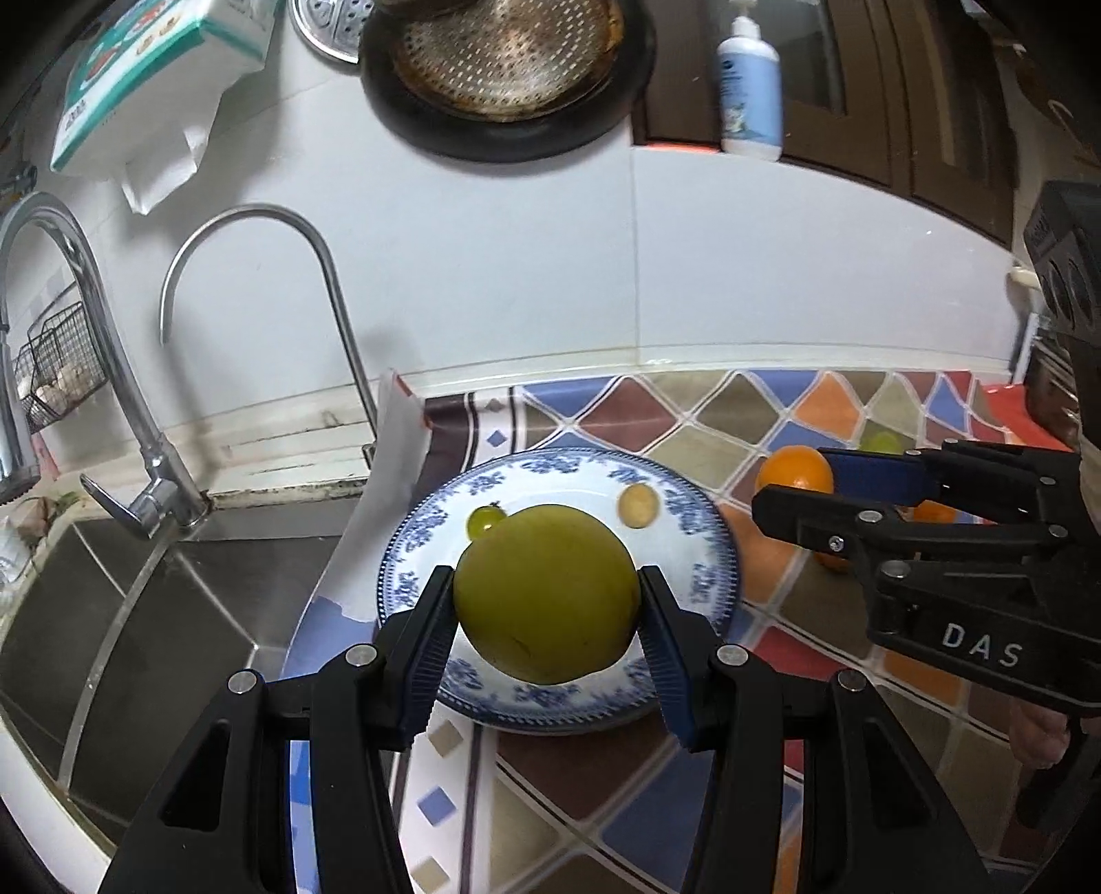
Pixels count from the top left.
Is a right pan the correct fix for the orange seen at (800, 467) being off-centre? yes
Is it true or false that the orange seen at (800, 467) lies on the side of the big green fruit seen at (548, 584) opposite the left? true
